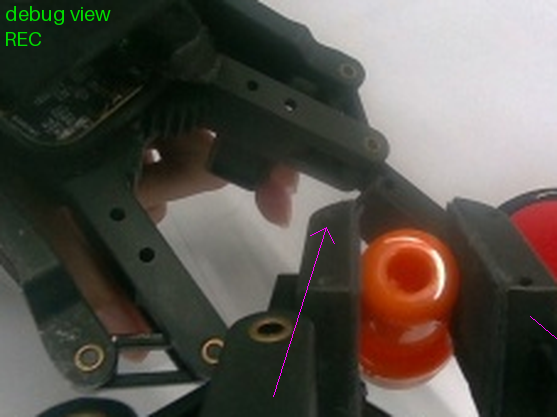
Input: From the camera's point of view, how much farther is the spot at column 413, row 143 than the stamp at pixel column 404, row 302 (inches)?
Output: 7.1 inches
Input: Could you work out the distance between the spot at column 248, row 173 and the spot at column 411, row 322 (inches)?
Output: 3.1 inches
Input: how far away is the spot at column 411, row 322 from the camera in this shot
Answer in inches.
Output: 3.4 inches
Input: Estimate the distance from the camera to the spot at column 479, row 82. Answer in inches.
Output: 11.5 inches
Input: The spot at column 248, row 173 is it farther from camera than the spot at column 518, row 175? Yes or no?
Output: no
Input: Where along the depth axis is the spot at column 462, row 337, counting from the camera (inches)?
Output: 3.3 inches
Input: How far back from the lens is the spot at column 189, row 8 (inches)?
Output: 5.0 inches
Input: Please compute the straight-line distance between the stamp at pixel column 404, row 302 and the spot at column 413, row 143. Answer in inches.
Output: 7.6 inches
